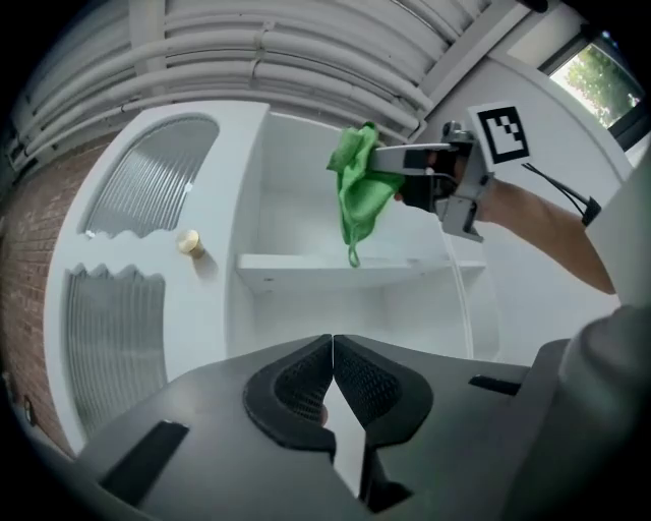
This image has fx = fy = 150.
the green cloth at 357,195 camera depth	18.9 cm
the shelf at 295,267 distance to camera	16.3 cm
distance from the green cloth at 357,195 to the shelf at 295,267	12.0 cm
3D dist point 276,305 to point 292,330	7.3 cm
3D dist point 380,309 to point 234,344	44.6 cm
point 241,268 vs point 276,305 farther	Point 276,305
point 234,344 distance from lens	12.1 cm
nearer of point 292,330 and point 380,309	Point 292,330
